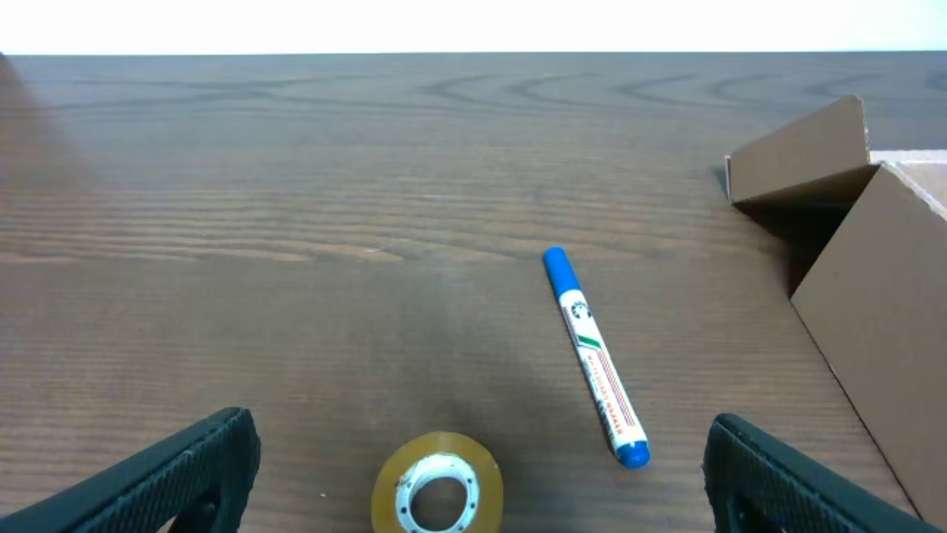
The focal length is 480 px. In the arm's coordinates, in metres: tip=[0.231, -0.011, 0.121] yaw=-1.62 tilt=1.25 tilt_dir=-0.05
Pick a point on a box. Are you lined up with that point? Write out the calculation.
Box: at (869, 296)
Going straight down, the gripper lands: below the picture
Error right in the picture ≈ 0.196 m
Error up in the picture ≈ 0.115 m
Picture right, in the arm's axes = (cos(yaw), sin(yaw)) = (cos(-1.62), sin(-1.62)) = (-0.049, -0.999)
Picture up, in the arm's axes = (-sin(yaw), cos(yaw)) = (0.999, -0.049)
Move = error right × picture right + error up × picture up = 0.196 × (-0.049, -0.999) + 0.115 × (0.999, -0.049) = (0.105, -0.201) m
New position = tip + move = (0.231, -0.011) + (0.105, -0.201) = (0.336, -0.212) m
Length of the move = √(0.105² + (-0.201)²) = 0.227 m
Lined up (within 0.02 m)? 0.227 ≥ 0.02, so no
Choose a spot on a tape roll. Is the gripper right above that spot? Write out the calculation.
Tape roll: at (438, 456)
Going straight down, the gripper lands: below the picture
Error right in the picture ≈ -0.016 m
Error up in the picture ≈ 0.049 m
Picture right, in the arm's axes = (cos(yaw), sin(yaw)) = (cos(-1.62), sin(-1.62)) = (-0.049, -0.999)
Picture up, in the arm's axes = (-sin(yaw), cos(yaw)) = (0.999, -0.049)
Move = error right × picture right + error up × picture up = -0.016 × (-0.049, -0.999) + 0.049 × (0.999, -0.049) = (0.050, 0.014) m
New position = tip + move = (0.231, -0.011) + (0.050, 0.014) = (0.281, 0.003) m
Length of the move = √(0.050² + 0.014²) = 0.052 m
Lined up (within 0.02 m)? 0.052 ≥ 0.02, so no
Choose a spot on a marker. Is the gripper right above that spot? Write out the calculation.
Marker: at (619, 419)
Going straight down, the gripper lands: below the picture
Error right in the picture ≈ 0.070 m
Error up in the picture ≈ 0.070 m
Picture right, in the arm's axes = (cos(yaw), sin(yaw)) = (cos(-1.62), sin(-1.62)) = (-0.049, -0.999)
Picture up, in the arm's axes = (-sin(yaw), cos(yaw)) = (0.999, -0.049)
Move = error right × picture right + error up × picture up = 0.070 × (-0.049, -0.999) + 0.070 × (0.999, -0.049) = (0.067, -0.073) m
New position = tip + move = (0.231, -0.011) + (0.067, -0.073) = (0.298, -0.084) m
Length of the move = √(0.067² + (-0.073)²) = 0.099 m
Lined up (within 0.02 m)? 0.099 ≥ 0.02, so no
